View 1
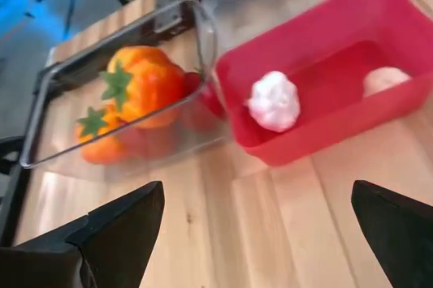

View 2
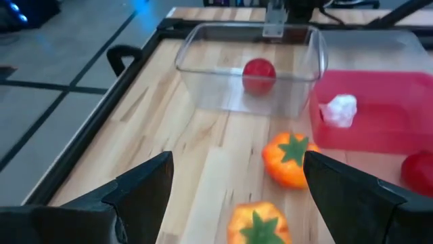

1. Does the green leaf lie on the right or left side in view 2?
right
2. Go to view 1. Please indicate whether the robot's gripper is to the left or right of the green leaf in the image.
right
